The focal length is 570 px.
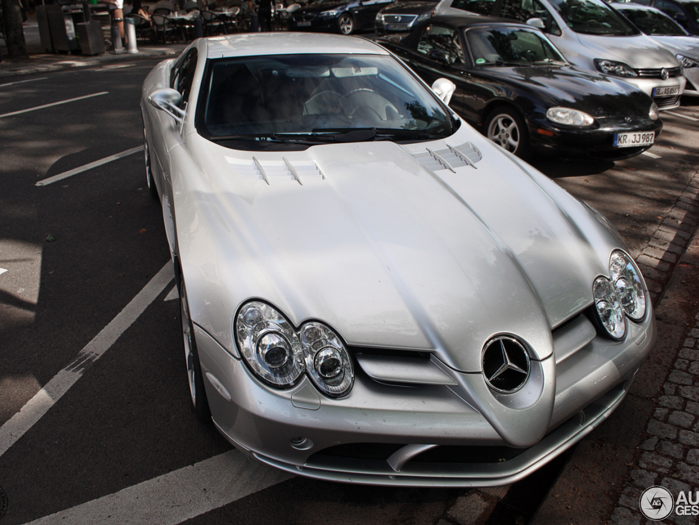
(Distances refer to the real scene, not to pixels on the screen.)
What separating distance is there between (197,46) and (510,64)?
380 centimetres

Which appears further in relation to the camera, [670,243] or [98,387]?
[670,243]

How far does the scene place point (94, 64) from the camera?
1315 cm

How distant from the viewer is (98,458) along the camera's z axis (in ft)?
7.85

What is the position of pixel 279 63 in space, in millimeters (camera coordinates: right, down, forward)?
(-436, -1236, 3526)

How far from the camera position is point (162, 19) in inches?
689

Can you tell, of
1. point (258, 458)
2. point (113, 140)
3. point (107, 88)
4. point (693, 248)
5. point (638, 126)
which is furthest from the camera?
point (107, 88)

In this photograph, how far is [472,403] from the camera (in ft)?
6.23

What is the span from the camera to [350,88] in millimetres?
3522

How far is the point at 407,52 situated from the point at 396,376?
615 centimetres

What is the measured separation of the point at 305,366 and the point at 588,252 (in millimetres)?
1376

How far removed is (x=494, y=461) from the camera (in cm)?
201

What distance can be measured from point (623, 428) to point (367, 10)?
18.4 meters

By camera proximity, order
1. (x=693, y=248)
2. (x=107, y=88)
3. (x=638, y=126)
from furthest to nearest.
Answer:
(x=107, y=88), (x=638, y=126), (x=693, y=248)

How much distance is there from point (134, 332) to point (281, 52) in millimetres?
1960

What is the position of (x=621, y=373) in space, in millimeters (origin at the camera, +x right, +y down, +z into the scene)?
(1054, 431, 2206)

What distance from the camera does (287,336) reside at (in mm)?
1949

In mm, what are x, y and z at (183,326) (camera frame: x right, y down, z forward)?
(-782, 302, 2668)

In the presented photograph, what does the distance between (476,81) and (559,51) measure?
2.15m

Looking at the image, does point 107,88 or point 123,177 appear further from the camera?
point 107,88

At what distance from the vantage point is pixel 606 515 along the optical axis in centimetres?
218

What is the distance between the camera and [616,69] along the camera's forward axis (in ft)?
25.2

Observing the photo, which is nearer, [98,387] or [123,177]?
[98,387]
